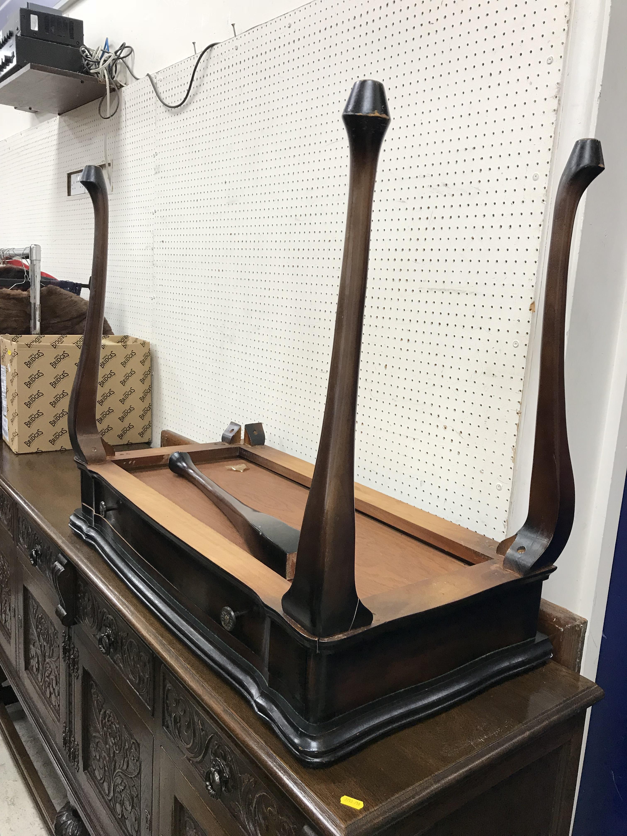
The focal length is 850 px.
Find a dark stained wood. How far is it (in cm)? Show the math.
Position in the image: (337, 435)
Edge pixels: (320, 635), (370, 84)
Size in pixels = sqrt((370 - 320)^2 + (635 - 84)^2) = 553 px
Actual size: about 65.3 cm
Distance from the camera = focal length * actual size / size in pixels = 850 * 65.3 / 553 = 100.4 cm
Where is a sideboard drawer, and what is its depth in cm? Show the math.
Position in the image: (116, 643)
Edge pixels: (78, 578), (153, 710)
Size in pixels = sqrt((153 - 78)^2 + (710 - 578)^2) = 152 px
Actual size: about 25.9 cm
Distance from the camera = focal length * actual size / size in pixels = 850 * 25.9 / 152 = 144.8 cm
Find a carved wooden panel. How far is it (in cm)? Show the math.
Position in the image: (41, 651)
Edge pixels: (24, 588), (58, 718)
Size in pixels = sqrt((58 - 24)^2 + (718 - 588)^2) = 134 px
Actual size: about 29.1 cm
Distance from the camera = focal length * actual size / size in pixels = 850 * 29.1 / 134 = 184.6 cm
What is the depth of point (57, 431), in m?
2.170
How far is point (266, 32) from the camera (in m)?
1.778
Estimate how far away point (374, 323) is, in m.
1.582
